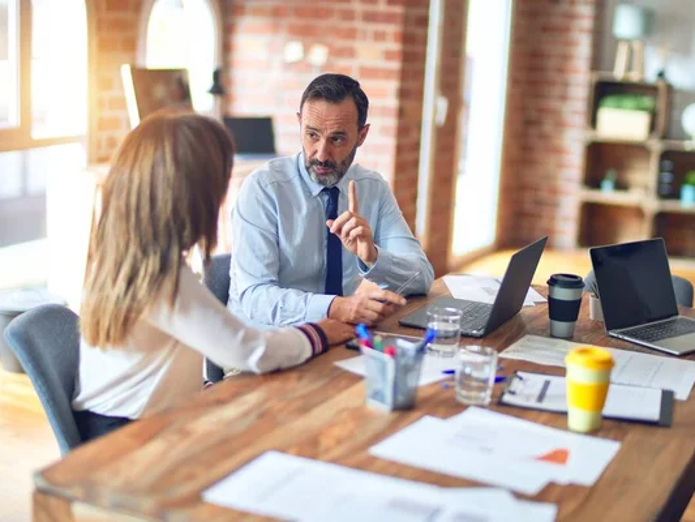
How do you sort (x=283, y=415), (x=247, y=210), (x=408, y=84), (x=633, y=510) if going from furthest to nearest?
(x=408, y=84) > (x=247, y=210) > (x=283, y=415) > (x=633, y=510)

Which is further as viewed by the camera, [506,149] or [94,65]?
[506,149]

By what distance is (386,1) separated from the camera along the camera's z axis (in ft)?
17.9

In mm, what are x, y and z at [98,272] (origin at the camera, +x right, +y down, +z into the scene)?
(-489, 22, 2053)

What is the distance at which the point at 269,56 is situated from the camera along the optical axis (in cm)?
565

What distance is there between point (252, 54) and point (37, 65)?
1.45m

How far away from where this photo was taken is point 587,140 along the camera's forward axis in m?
7.53

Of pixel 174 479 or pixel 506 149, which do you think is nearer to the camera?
pixel 174 479

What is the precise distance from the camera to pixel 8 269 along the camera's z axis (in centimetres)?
461

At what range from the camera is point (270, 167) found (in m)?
3.01

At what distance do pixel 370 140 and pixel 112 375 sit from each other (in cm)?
363

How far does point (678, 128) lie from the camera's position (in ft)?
24.7

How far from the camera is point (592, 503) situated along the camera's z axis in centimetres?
164

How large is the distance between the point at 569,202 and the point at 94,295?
6.10 metres

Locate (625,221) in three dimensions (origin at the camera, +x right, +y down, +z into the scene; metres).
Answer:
(2.08, -0.30, 7.79)

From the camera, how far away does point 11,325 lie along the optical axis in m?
2.14

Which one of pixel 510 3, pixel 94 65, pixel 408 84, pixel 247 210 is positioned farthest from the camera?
pixel 510 3

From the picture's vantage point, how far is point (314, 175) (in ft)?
9.83

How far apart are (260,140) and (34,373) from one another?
3299mm

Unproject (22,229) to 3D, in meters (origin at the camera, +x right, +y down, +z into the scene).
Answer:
(-1.44, -0.14, 4.65)

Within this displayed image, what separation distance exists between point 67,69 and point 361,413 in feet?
10.2

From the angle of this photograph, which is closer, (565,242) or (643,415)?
(643,415)

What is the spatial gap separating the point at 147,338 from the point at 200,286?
0.16 meters
